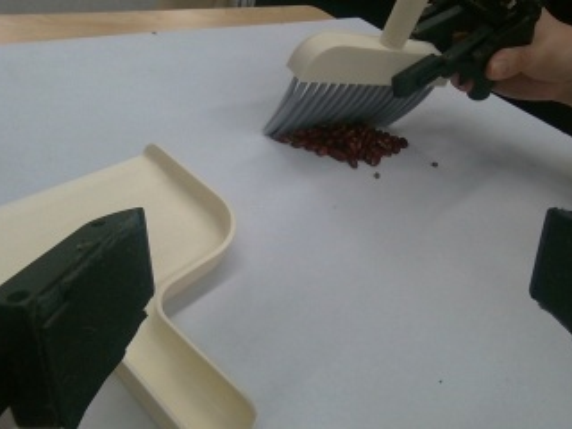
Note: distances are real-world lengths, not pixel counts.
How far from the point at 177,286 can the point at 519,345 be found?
0.21m

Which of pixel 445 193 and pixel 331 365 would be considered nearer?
pixel 331 365

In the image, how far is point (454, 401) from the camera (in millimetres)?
199

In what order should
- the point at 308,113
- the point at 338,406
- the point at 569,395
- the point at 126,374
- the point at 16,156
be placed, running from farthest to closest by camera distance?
the point at 308,113 > the point at 16,156 > the point at 569,395 > the point at 338,406 > the point at 126,374

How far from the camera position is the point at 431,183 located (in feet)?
1.14

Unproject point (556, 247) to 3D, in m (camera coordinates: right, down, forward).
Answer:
(0.058, 0.007, 0.080)

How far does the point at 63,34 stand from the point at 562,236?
46.2cm

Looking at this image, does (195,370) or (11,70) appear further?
(11,70)

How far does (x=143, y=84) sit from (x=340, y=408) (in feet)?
0.97

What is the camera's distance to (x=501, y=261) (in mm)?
292

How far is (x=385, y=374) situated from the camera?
7.89 inches

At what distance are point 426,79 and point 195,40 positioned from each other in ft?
0.85

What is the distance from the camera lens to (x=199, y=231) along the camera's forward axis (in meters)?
0.23

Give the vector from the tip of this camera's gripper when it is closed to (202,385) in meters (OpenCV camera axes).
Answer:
(-0.050, 0.072, 0.058)

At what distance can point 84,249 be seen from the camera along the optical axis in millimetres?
69

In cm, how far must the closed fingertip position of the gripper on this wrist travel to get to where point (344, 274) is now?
13.8

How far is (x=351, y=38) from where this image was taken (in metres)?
0.28

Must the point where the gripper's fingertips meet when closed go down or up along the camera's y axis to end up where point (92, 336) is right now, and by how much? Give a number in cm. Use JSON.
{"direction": "down", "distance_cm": 1.9}

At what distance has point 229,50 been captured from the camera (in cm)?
43.2

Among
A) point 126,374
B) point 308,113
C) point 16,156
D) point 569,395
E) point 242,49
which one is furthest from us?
point 242,49

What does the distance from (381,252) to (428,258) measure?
0.121ft

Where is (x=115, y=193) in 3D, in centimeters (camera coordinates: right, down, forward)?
(-10.3, -1.2, 23.7)

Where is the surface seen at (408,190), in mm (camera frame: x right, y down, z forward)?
(104, -21, 327)

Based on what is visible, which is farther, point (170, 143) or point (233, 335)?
point (170, 143)

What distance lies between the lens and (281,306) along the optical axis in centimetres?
21.4

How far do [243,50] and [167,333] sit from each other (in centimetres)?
35.7

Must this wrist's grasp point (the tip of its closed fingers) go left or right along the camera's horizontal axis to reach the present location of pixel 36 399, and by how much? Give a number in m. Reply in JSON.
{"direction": "left", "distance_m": 0.051}
